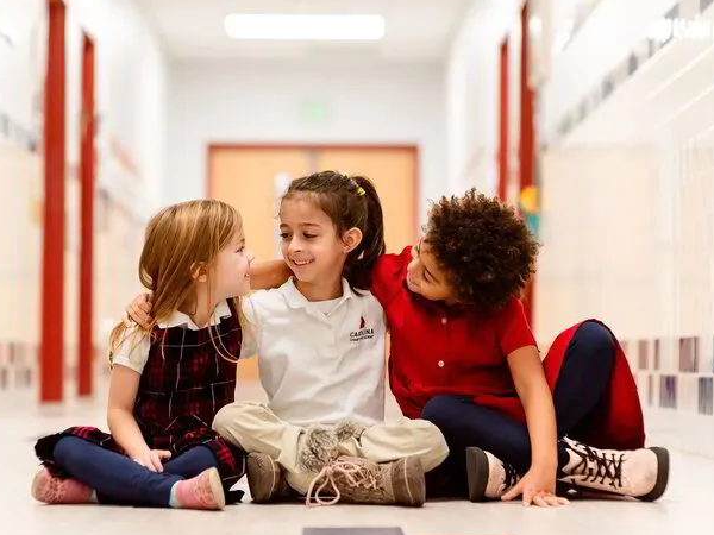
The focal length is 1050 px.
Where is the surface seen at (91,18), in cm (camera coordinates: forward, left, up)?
(625, 159, 149)

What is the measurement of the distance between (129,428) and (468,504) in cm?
67

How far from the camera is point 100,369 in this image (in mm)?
6837

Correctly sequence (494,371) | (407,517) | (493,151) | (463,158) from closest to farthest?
(407,517) < (494,371) < (493,151) < (463,158)

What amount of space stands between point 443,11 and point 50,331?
407 cm

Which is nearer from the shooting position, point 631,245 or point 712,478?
point 712,478

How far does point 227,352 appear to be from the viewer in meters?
2.16

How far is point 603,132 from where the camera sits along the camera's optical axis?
13.4 ft

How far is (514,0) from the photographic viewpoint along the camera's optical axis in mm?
6033

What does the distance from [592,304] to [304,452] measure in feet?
7.95

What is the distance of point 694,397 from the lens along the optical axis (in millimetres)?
3050

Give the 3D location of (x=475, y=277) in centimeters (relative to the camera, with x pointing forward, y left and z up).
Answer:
(204, -23, -2)

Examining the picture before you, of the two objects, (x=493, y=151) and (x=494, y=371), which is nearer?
(x=494, y=371)

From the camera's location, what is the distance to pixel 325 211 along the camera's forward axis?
2.24m

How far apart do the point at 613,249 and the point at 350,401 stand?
2.02 m

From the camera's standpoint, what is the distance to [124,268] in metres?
7.39

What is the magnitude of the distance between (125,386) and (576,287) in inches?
111

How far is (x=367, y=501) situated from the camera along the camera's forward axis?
1.99 metres

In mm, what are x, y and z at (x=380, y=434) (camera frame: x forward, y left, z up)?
(2049, -45, -327)

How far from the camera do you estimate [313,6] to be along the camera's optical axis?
7.76 metres

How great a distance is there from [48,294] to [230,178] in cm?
423

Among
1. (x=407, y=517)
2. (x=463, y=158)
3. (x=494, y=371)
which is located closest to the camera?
(x=407, y=517)

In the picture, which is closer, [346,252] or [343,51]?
[346,252]
